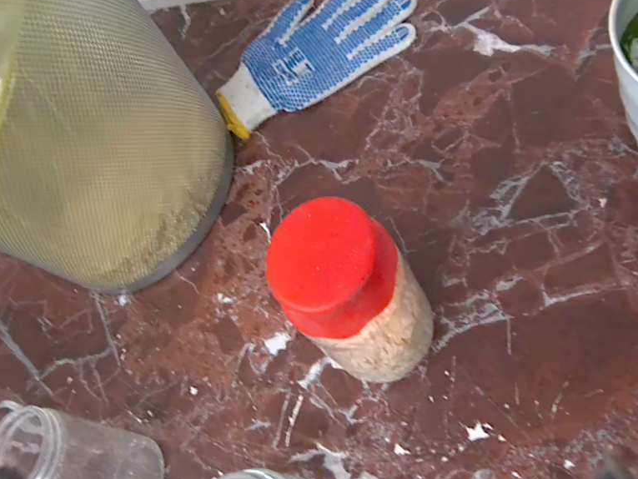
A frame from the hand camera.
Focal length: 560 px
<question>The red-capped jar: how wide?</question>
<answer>My estimate is 6.6cm.</answer>
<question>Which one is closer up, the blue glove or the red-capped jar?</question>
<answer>The red-capped jar is the nearer one.</answer>
